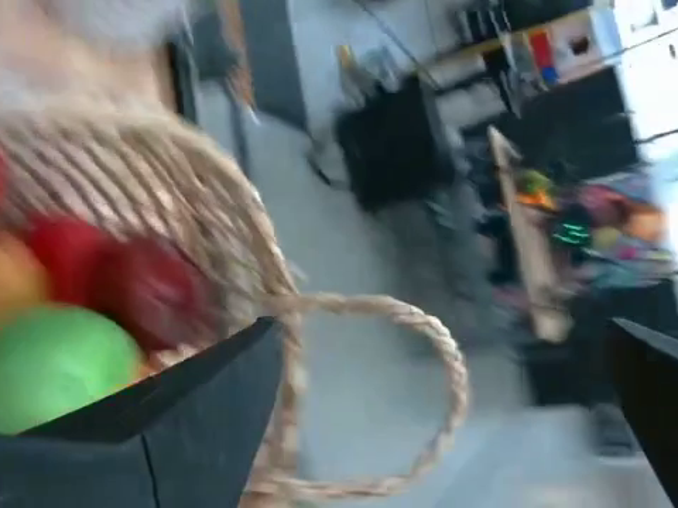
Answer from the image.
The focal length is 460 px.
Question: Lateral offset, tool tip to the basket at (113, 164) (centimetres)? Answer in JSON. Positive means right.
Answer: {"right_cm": -22.2}

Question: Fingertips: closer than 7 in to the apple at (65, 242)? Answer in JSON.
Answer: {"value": false}

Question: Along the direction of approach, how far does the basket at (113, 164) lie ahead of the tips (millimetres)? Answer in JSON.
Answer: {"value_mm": 235}

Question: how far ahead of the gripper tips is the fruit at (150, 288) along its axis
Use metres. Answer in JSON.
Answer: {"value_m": 0.175}

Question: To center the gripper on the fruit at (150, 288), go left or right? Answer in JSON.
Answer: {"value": "left"}

